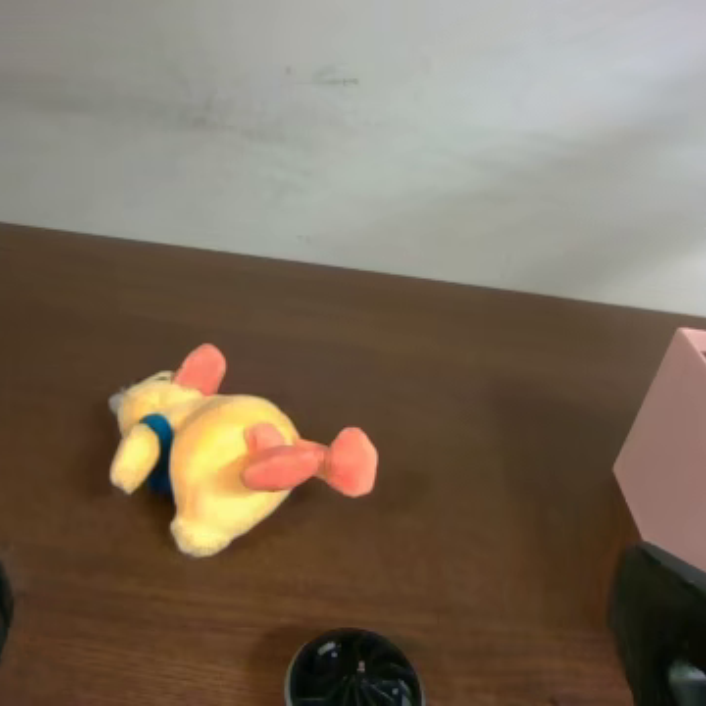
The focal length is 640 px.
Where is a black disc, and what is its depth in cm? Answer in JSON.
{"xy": [353, 669], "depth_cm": 24.2}
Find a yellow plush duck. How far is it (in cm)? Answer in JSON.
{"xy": [214, 448], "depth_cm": 29.9}
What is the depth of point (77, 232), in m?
0.645
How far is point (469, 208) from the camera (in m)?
0.593
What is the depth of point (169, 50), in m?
0.548
